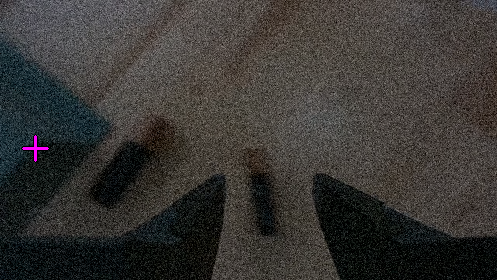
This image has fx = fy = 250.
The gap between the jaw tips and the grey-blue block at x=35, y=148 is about 92 millimeters.
